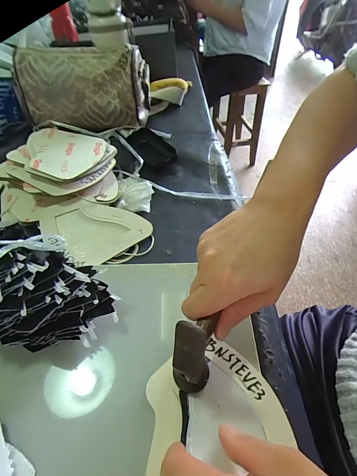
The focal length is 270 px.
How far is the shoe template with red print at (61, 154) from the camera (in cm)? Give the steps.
Edges: (26, 141), (102, 158)
True size ≈ 12.1 cm
Apparent size = √((102 − 26)² + (158 − 141)²) = 78 px
Depth = focal length × true size ÷ apparent size = 270 × 12.1 ÷ 78 = 41.9 cm
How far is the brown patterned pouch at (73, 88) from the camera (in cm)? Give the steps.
Edges: (16, 91), (149, 86)
True size ≈ 25.6 cm
Apparent size = √((149 − 16)² + (91 − 86)²) = 133 px
Depth = focal length × true size ÷ apparent size = 270 × 25.6 ÷ 133 = 52.0 cm
